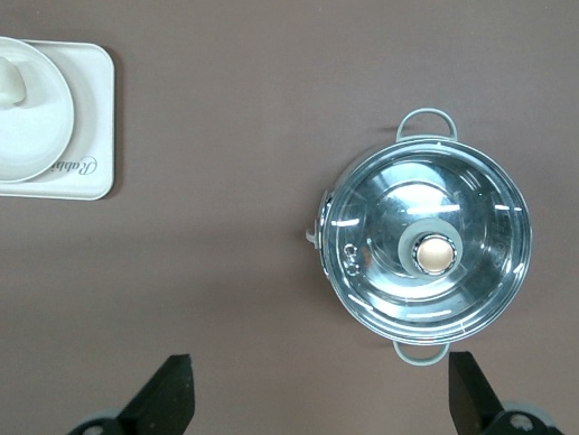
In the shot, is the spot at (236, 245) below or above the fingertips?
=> In the shot, the spot at (236, 245) is above the fingertips.
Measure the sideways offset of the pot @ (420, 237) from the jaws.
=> Looks like 8.8 cm right.
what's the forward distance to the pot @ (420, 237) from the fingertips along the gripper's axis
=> About 29.2 cm along the axis.
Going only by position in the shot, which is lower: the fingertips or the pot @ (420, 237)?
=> The fingertips are lower in the shot.
